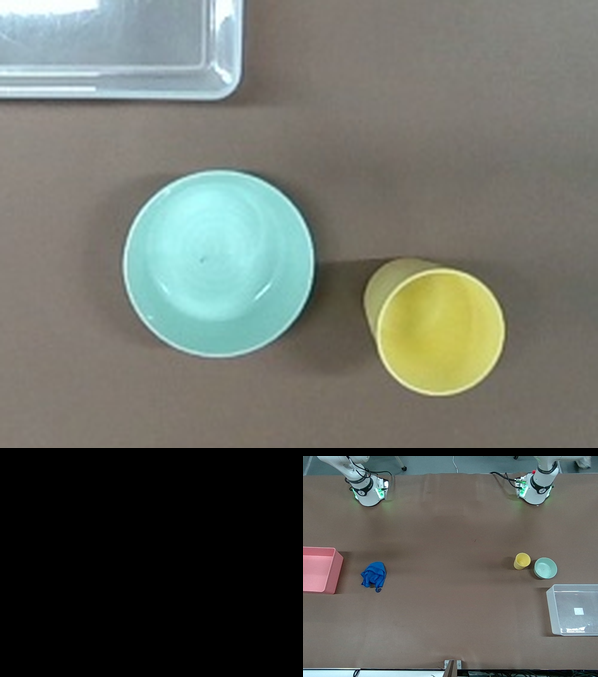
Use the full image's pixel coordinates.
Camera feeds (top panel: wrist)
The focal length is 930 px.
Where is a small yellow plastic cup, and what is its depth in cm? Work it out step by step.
Location: (436, 329)
Edges: (369, 328), (505, 328)
Apparent size = 505 − 369 = 136 px
True size ≈ 8.1 cm
Depth = focal length × true size / apparent size = 930 × 8.1 / 136 = 55.4 cm
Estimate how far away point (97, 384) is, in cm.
63.4
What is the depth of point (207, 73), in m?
0.603
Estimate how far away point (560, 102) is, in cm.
61.0
